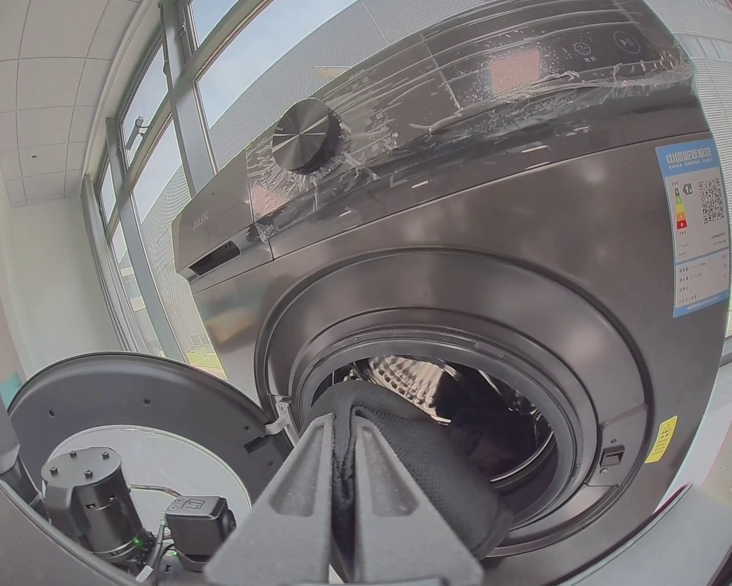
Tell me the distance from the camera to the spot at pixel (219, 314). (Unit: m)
I'd estimate 0.311 m.
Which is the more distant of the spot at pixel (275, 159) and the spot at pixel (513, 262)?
The spot at pixel (275, 159) is the more distant one.
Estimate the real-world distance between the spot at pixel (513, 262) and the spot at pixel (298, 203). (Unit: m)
About 0.165 m, straight-line.
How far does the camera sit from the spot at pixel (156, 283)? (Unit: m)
It's about 1.845 m away.
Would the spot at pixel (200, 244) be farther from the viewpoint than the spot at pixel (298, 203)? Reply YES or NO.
YES.
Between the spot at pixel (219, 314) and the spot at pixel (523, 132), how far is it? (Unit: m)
I'd say 0.371 m.
